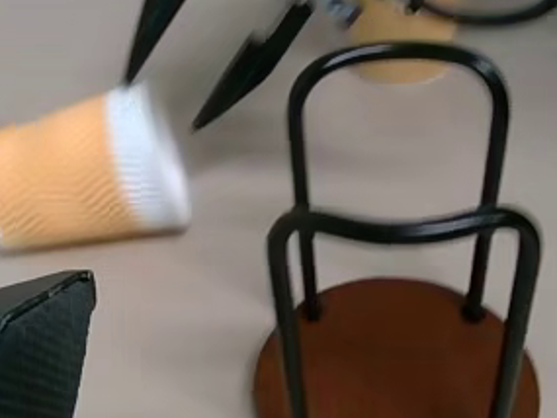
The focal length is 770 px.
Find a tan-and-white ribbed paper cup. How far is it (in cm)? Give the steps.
Location: (85, 174)
Edges: (58, 112), (90, 241)
Size in pixels = √((90 − 58)² + (241 − 112)²) = 133 px
Real size ≈ 5.9 cm
Depth = focal length × real size / size in pixels = 770 × 5.9 / 133 = 34.2 cm
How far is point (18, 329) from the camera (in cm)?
7.7
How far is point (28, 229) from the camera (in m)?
0.338
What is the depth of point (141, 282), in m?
0.335
